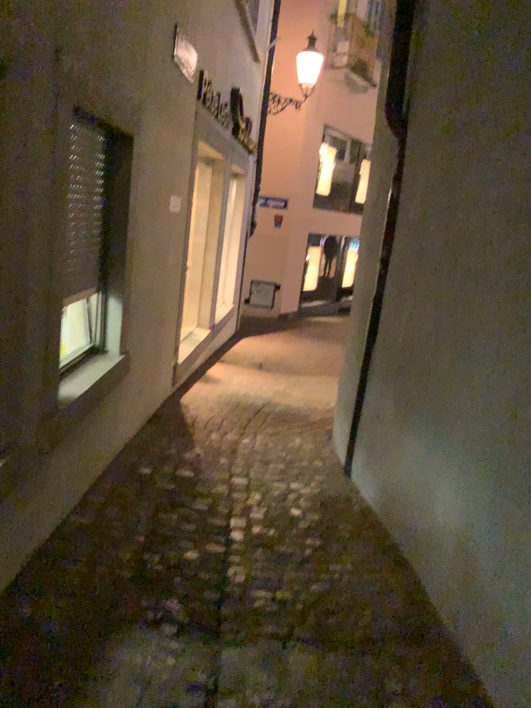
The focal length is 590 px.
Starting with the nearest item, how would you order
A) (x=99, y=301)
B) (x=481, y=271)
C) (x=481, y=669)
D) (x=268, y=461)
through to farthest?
(x=481, y=669) → (x=481, y=271) → (x=99, y=301) → (x=268, y=461)

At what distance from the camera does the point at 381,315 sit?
336cm

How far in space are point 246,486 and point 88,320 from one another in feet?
4.31

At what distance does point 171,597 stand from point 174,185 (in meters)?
2.89

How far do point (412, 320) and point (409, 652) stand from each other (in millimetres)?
1449

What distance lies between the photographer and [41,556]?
93.1 inches

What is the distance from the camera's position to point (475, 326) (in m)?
2.16

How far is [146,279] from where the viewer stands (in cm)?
385

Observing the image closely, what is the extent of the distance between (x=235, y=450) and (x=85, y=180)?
216cm

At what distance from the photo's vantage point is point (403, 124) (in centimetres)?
310

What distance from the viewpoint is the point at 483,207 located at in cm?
215

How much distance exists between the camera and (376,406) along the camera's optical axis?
10.8ft

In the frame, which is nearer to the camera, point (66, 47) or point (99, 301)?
point (66, 47)

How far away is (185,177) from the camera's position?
4.56 meters

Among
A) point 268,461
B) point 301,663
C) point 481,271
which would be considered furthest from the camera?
point 268,461

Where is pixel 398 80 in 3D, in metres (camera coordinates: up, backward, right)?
(1.46, -3.21, 0.73)

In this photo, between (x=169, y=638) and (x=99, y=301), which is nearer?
(x=169, y=638)

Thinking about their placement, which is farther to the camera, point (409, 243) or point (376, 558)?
point (409, 243)

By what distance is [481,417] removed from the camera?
205 cm

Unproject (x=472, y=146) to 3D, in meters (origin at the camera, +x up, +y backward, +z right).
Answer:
(0.76, -2.23, 0.79)

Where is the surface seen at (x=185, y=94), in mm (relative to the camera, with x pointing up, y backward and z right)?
(1810, -4207, -568)

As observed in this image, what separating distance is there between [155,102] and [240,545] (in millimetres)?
2429

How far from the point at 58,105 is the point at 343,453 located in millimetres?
2718
